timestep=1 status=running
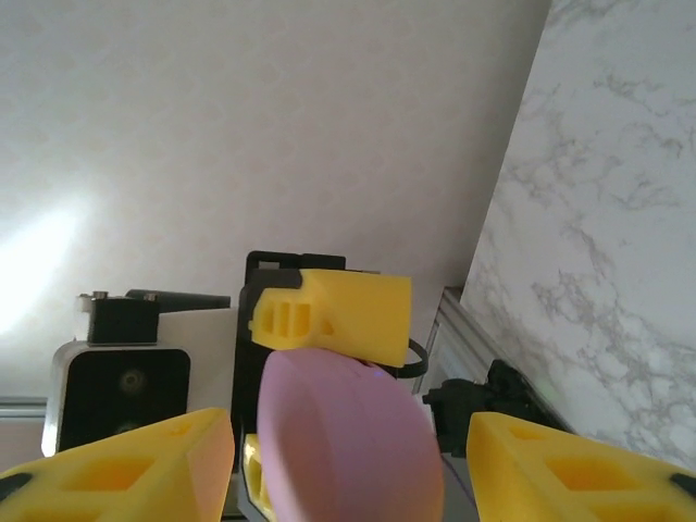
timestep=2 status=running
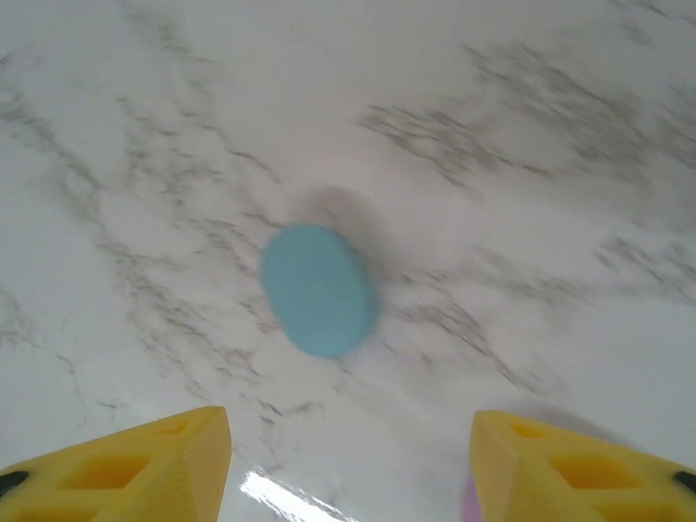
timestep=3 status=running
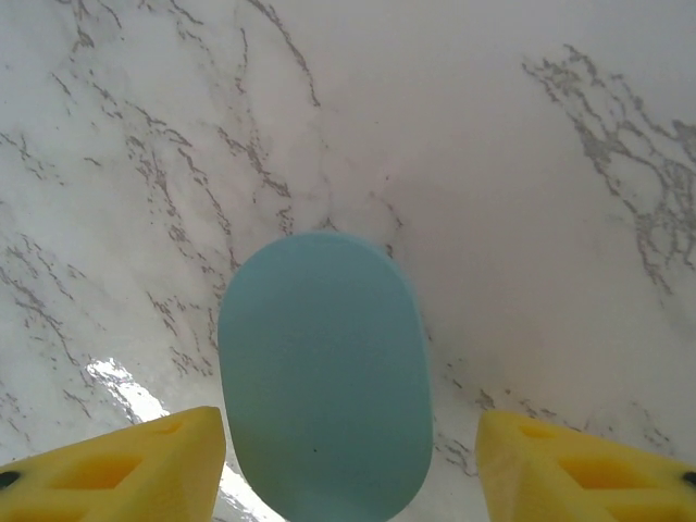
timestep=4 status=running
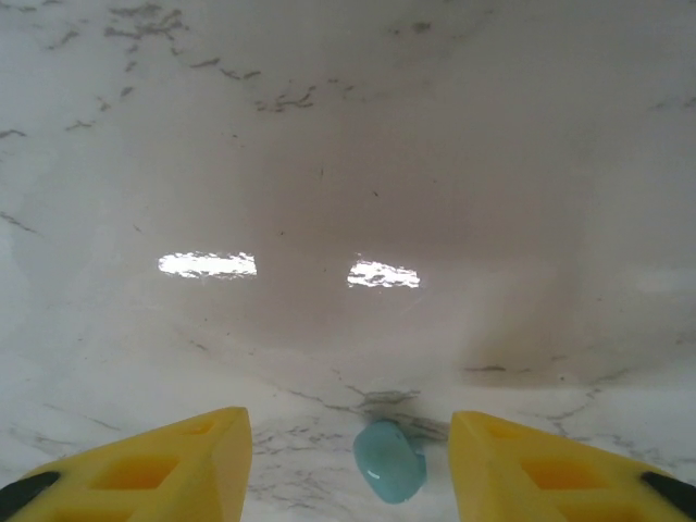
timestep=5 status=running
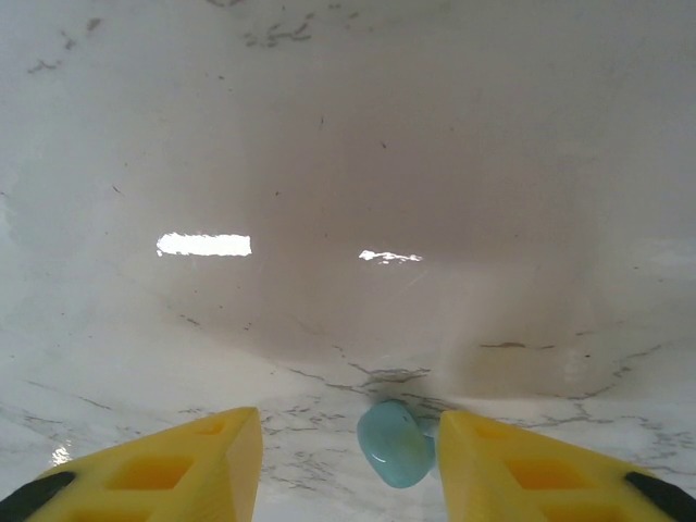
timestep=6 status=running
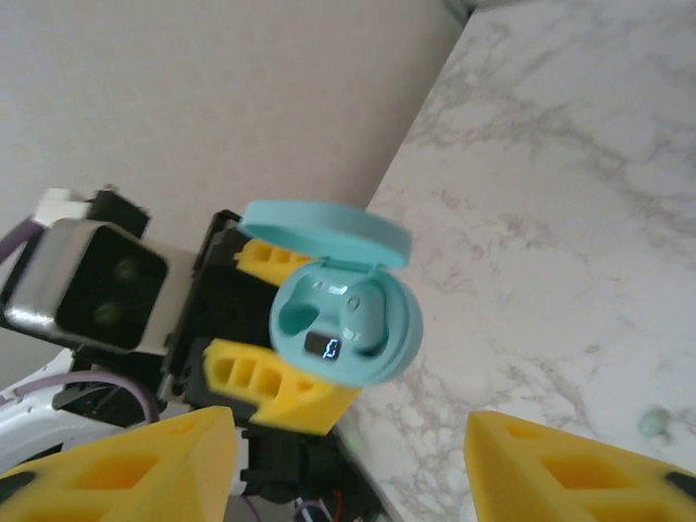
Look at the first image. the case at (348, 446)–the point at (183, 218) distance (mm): 645
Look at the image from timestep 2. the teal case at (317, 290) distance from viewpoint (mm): 178
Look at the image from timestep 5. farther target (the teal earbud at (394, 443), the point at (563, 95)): teal earbud at (394, 443)
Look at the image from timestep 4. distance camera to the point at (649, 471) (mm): 64
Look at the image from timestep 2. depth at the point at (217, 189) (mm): 227
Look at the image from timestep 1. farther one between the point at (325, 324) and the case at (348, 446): point at (325, 324)
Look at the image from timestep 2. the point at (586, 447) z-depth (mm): 71
